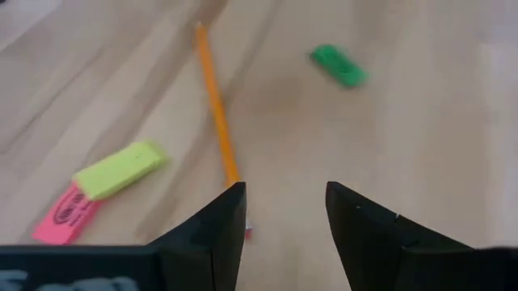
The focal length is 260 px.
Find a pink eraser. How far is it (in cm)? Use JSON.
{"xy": [65, 214], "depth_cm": 15.2}
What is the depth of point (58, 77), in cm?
20.6
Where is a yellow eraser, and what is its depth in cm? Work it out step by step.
Pixel: (121, 169)
Edge pixels: (112, 153), (129, 185)
Size in pixels = √((129 − 112)² + (185 − 153)²) = 36 px
Real size ≈ 2.3 cm
Distance from the camera = focal length × real size ÷ size in pixels = 260 × 2.3 ÷ 36 = 16.6 cm
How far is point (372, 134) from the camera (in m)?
0.19
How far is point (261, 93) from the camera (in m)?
0.21
